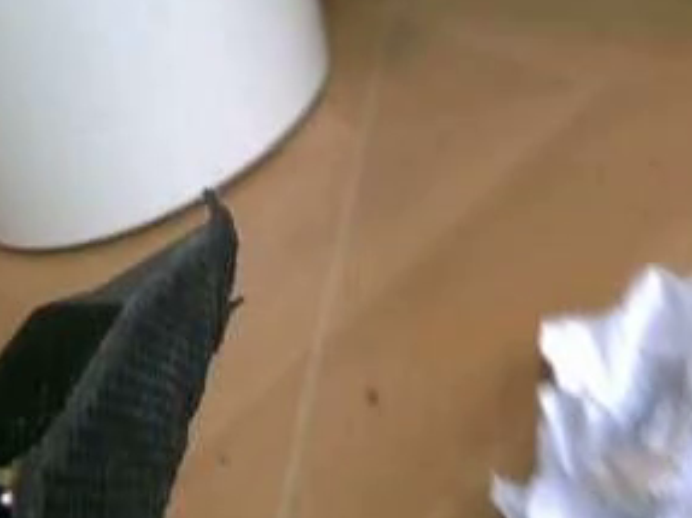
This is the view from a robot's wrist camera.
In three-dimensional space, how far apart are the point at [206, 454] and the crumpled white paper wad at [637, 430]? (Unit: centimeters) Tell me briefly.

Straight line: 25.1 centimeters.

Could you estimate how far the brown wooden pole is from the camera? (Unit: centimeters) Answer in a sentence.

I can't answer that: there isn't a brown wooden pole in the photo.

